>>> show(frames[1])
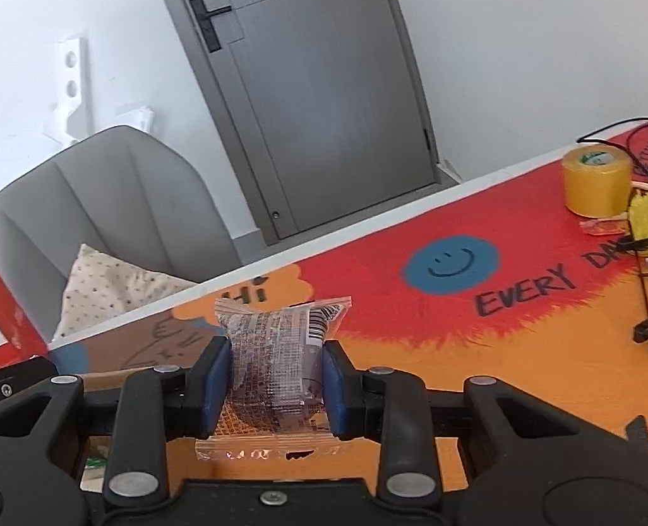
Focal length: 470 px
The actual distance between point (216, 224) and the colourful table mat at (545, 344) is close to 74.5 cm.
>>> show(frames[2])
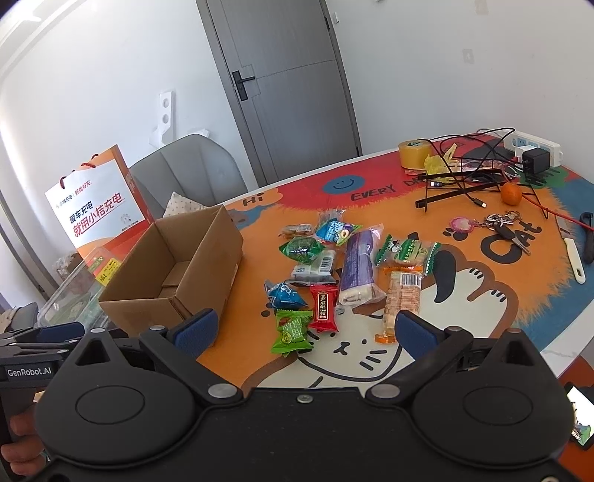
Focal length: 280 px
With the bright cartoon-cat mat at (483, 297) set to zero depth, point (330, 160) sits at 187.4 cm.
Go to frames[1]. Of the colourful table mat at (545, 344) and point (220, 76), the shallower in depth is the colourful table mat at (545, 344).
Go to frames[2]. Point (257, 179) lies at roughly 211.6 cm from the camera.
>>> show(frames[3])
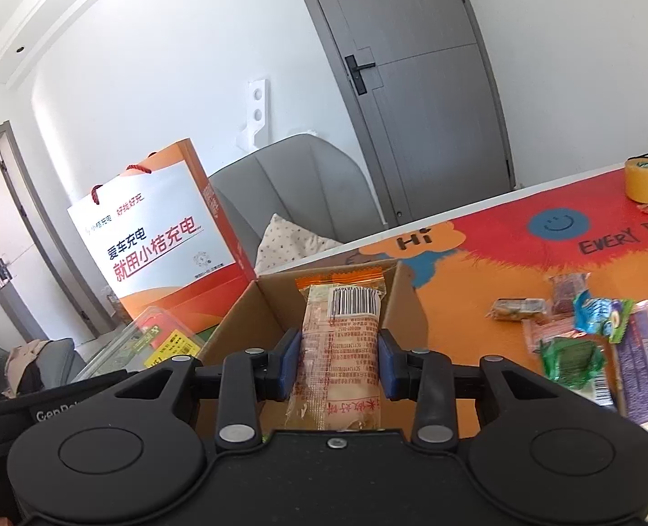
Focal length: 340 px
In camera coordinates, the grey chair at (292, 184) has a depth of 96.1 cm.
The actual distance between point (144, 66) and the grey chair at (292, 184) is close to 156.2 cm.
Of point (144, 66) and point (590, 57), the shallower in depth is point (590, 57).
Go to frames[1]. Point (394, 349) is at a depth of 37.7 cm.
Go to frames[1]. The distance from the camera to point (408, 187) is 213.0 cm.
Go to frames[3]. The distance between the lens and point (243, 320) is 31.4 cm.
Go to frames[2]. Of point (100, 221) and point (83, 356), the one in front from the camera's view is point (83, 356).
